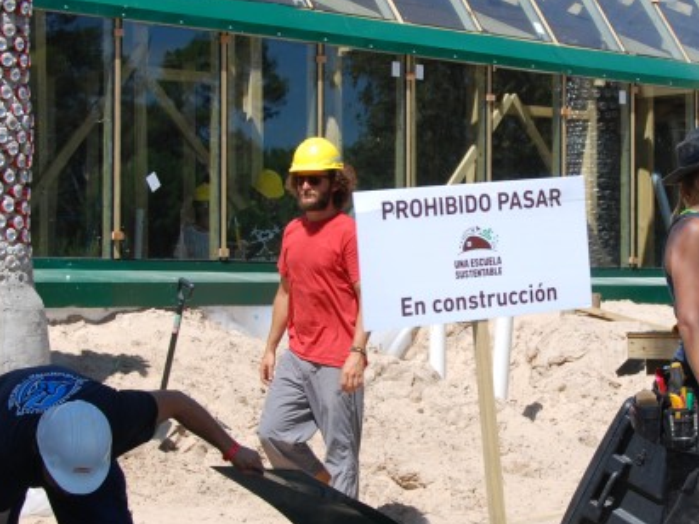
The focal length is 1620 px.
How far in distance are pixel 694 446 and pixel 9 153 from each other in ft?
17.5

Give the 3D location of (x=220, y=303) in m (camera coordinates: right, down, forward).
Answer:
(-0.99, 0.32, 12.72)

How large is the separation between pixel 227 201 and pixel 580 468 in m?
3.95

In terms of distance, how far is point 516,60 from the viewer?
14.8 meters

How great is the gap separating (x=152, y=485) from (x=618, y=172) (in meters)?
7.82

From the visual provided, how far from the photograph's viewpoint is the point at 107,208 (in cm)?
1257

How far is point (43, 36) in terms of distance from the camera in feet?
40.0

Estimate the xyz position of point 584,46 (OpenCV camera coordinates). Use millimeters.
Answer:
(2270, -2085, 15559)

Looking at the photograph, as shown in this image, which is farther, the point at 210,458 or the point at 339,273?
the point at 210,458

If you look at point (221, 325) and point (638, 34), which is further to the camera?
point (638, 34)

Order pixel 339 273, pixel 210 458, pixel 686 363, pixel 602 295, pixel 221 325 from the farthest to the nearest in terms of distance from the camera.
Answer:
pixel 602 295
pixel 221 325
pixel 210 458
pixel 339 273
pixel 686 363

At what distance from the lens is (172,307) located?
12.5 m

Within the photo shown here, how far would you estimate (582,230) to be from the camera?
4049mm

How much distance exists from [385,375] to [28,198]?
3.20 metres

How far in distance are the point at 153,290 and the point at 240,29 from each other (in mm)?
2202

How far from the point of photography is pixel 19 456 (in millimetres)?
5092

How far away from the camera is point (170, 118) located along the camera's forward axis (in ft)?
42.2

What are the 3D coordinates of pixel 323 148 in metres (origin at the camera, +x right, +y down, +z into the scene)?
(-0.12, -0.56, 8.08)

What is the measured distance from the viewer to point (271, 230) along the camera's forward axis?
13498 mm

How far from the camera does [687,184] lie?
5.72 meters

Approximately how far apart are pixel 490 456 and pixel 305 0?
33.5 ft

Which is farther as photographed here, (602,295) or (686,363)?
(602,295)

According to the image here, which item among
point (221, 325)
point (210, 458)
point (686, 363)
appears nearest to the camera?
point (686, 363)
